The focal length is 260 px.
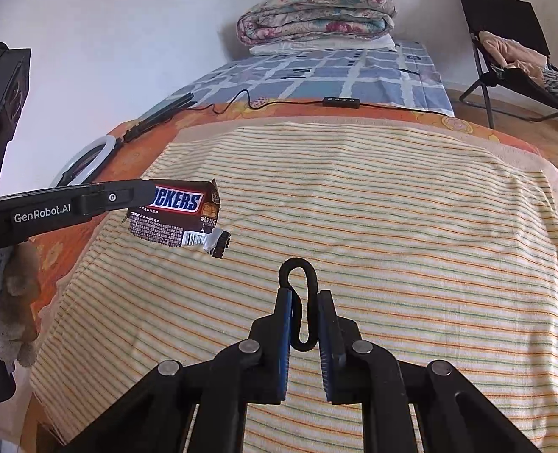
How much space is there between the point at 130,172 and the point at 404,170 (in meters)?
0.451

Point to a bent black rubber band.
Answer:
[299, 306]

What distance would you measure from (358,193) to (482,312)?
6.36 inches

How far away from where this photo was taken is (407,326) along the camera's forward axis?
0.157 metres

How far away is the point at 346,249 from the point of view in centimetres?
20.9

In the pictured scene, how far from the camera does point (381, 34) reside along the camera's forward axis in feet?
2.705

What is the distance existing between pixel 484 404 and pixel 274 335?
68 mm

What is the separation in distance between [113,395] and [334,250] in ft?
0.773

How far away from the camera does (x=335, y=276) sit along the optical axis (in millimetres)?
195

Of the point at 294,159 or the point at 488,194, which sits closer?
the point at 488,194

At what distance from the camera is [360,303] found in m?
0.178

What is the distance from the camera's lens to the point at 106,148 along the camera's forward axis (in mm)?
497

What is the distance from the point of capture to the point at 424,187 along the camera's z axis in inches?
9.28

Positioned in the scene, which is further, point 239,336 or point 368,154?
point 368,154

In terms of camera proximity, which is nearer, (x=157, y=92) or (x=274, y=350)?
(x=274, y=350)

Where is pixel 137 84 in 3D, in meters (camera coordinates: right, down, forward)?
(-0.529, -0.512, 0.749)

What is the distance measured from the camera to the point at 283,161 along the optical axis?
0.306m

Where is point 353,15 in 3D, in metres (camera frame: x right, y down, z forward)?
(0.286, -0.881, 0.784)
